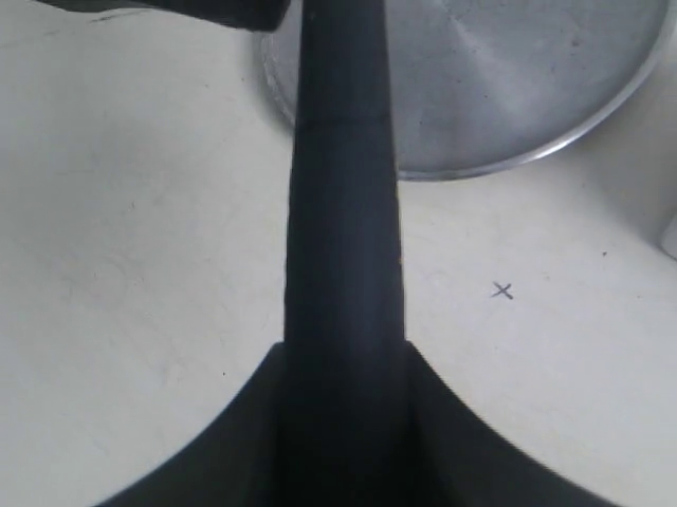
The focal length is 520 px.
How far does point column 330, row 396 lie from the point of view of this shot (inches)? 3.3 inches
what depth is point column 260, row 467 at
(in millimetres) 70 millimetres
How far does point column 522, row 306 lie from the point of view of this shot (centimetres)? 21.9 centimetres
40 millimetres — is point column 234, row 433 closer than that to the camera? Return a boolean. False
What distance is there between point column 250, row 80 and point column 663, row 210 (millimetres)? 221 millimetres
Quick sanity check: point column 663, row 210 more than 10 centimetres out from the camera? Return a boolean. True
